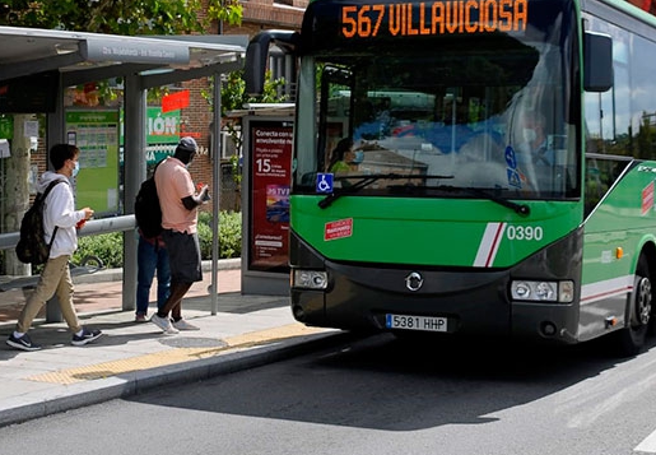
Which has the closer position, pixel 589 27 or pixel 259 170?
pixel 589 27

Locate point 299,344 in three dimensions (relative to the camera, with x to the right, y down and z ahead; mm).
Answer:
(-265, 1108, 11394)

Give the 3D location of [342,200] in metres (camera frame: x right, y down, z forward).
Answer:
(0.12, -0.22, 9.87)

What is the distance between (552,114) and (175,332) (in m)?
4.62

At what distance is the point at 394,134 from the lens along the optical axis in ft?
31.5

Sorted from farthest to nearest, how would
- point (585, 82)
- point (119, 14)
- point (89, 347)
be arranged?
1. point (119, 14)
2. point (89, 347)
3. point (585, 82)

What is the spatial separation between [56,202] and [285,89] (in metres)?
18.0

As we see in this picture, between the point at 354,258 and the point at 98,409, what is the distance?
8.13ft

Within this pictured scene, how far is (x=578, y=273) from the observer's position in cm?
924

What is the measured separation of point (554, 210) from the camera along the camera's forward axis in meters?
9.11

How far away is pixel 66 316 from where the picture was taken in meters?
10.9

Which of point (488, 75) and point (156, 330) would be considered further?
point (156, 330)

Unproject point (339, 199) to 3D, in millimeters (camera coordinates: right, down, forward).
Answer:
(95, -231, 9880)

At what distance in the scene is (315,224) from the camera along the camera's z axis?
10.1m

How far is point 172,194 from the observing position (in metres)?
11.5

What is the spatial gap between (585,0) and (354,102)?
6.63ft

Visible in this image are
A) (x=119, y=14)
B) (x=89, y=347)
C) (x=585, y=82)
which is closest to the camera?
(x=585, y=82)

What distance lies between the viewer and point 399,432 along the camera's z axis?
7.81 meters

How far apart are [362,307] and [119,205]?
4.35 m

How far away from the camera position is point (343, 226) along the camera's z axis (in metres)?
9.89

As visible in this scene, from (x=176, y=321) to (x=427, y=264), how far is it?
12.3 feet

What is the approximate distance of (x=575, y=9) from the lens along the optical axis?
362 inches
